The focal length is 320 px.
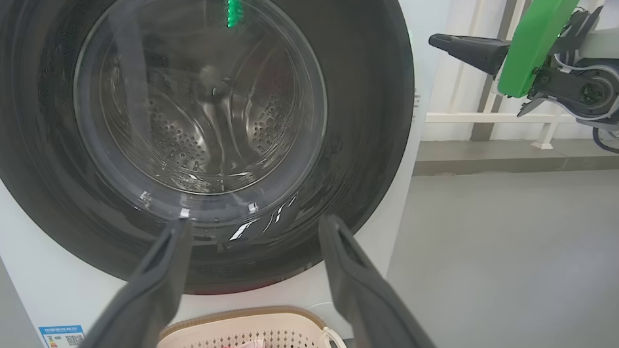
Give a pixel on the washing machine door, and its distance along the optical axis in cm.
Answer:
[23,105], 28.4 cm

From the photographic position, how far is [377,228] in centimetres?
50.4

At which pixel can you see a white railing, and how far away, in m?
(502,117), 1.410 m

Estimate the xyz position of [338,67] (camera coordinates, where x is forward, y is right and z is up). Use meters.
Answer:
(0.348, 0.030, 0.114)

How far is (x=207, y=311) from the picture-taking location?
49.4cm

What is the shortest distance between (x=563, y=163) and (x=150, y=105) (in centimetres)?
164.2

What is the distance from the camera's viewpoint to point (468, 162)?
138.4 centimetres

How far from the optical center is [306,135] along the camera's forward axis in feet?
1.339

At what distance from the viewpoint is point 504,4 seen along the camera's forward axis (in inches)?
53.39

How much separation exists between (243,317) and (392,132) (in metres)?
0.360

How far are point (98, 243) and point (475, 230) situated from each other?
0.986 meters

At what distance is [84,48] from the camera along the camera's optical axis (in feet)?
0.979

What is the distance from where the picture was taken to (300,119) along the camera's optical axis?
40.4 cm

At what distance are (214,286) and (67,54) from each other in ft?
1.080

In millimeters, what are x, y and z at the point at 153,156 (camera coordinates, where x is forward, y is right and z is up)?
(420, -214, 23)

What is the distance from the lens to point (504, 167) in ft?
4.674

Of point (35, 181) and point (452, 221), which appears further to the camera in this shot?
point (452, 221)

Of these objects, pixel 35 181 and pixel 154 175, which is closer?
pixel 35 181
